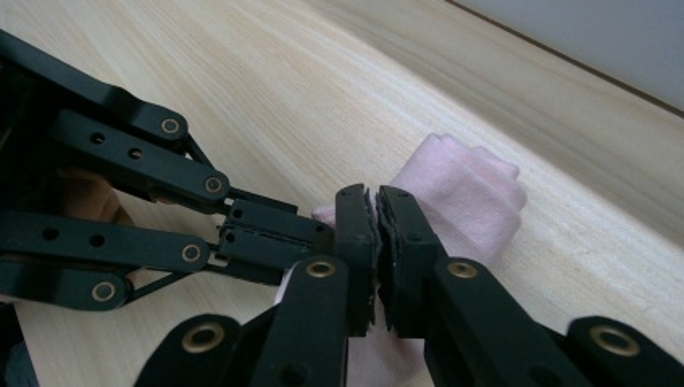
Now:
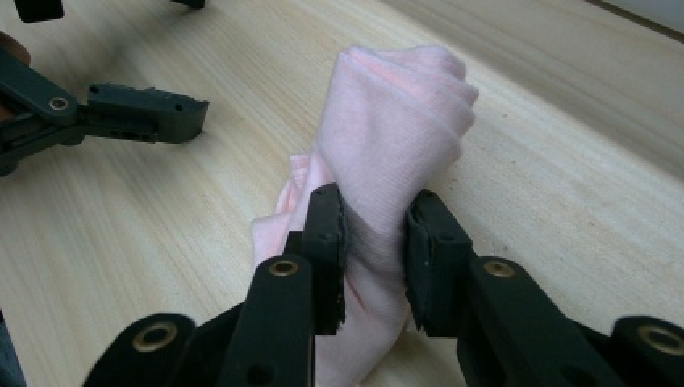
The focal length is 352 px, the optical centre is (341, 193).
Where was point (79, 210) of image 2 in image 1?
hidden
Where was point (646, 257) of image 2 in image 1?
[626, 302]
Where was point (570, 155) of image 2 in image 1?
[557, 205]
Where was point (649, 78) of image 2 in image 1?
[626, 136]
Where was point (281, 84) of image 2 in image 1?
[293, 129]
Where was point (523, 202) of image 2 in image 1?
[515, 247]
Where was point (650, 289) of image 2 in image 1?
hidden
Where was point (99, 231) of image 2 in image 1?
hidden
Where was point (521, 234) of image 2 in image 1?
[513, 278]
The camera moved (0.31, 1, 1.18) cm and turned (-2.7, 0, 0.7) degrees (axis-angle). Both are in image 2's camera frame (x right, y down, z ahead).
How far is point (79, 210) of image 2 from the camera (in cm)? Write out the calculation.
Same point in image 1: hidden, so can't triangulate
Depth ≈ 15.8 cm
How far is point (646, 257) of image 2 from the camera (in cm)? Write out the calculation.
Same point in image 1: (626, 302)
Lens distortion: small
Corrected for the turn = (626, 302) rotated by (2.7, 0, -0.7) degrees = (623, 281)
Disparity in y = 281 − 257 = 24 px
Pixels from centre = 281 − 193 = 88 px
Depth = (focal length × move down − pixels from centre × move ahead) / disparity = (352 × 1 − 88 × 1.18) / 24 = (352 − 103.84) / 24 = 248.16 / 24 = 10.3 cm
